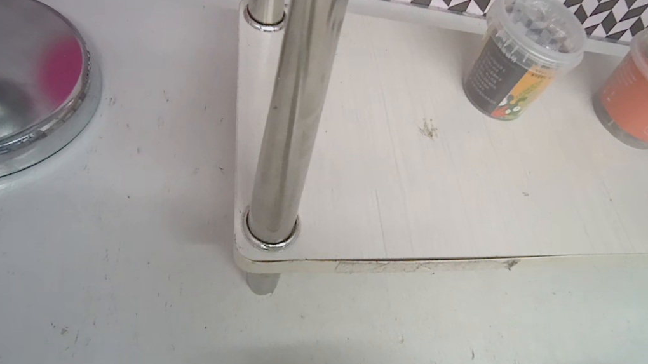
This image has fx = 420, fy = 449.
Input: How far should the jaws open to grab the cups at (522, 60)?
(a) 1.3 inches
(b) 2.4 inches
(c) 4.6 inches
(d) 8.8 inches
Output: (b) 2.4 inches
Input: Estimate the camera's range to the shelf at (424, 171).
(a) 3.1 inches
(b) 5.8 inches
(c) 1.6 inches
(d) 11.1 inches
Output: (d) 11.1 inches
Input: distance from camera to the cups at (522, 60)?
(a) 11.0 inches
(b) 21.8 inches
(c) 43.0 inches
Output: (a) 11.0 inches
